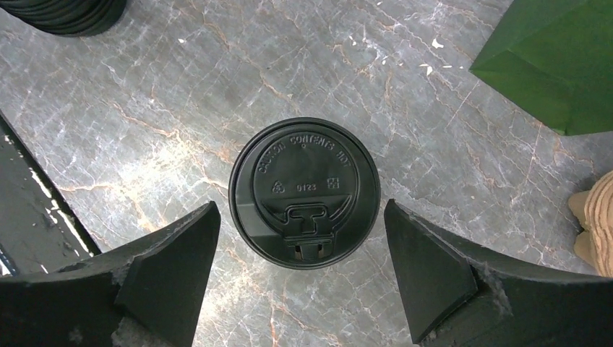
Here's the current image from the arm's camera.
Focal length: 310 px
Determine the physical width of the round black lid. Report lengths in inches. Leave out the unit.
3.4
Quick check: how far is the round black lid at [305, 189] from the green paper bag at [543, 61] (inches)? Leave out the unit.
7.9
